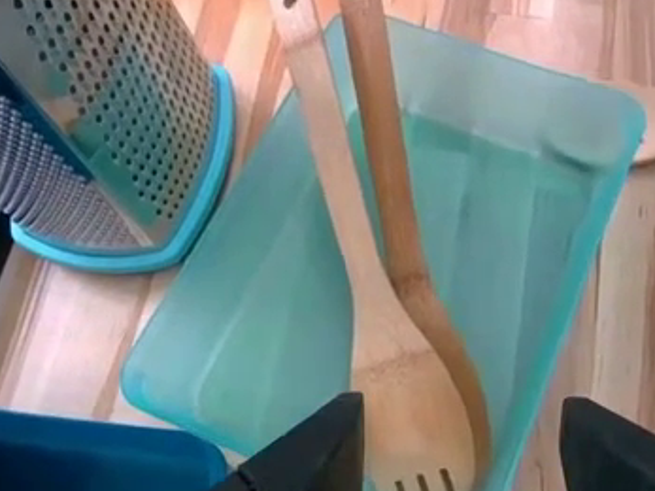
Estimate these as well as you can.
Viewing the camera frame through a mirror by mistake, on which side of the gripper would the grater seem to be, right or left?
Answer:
Right.
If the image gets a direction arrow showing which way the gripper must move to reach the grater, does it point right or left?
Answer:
Left.
